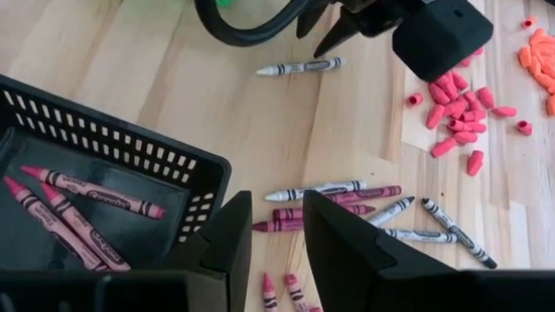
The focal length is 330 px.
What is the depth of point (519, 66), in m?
0.403
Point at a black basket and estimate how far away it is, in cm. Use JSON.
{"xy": [4, 127], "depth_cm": 20.6}
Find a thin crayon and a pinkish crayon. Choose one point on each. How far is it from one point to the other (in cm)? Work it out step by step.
Thin crayon: at (429, 204), depth ≈ 29.3 cm
Pinkish crayon: at (51, 177), depth ≈ 20.4 cm
Difference across the image ≈ 29.0 cm
Depth difference = 29.3 - 20.4 = 8.9 cm
Straight-line distance = √(difference across the image² + depth difference²) = √(29.0² + 8.9²) = 30.3 cm
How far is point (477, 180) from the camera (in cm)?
32.9
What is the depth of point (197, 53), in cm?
27.2
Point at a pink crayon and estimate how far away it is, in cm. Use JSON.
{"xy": [87, 232], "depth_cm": 20.2}
